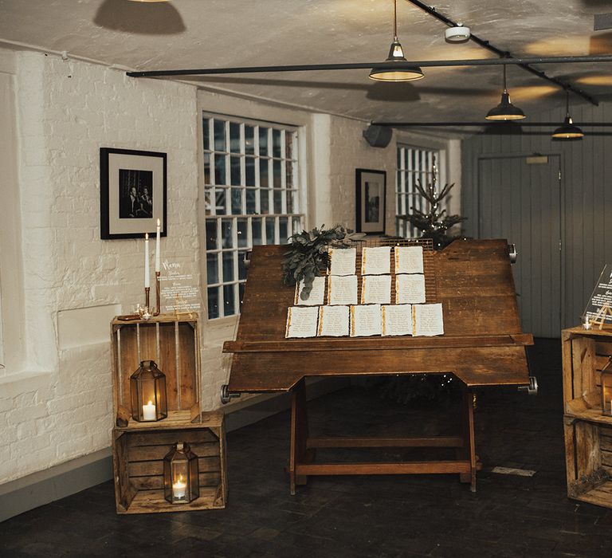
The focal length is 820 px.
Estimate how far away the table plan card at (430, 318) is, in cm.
510.2
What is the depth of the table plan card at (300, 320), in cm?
519.9
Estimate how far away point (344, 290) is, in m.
5.367
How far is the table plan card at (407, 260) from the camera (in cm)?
546.9
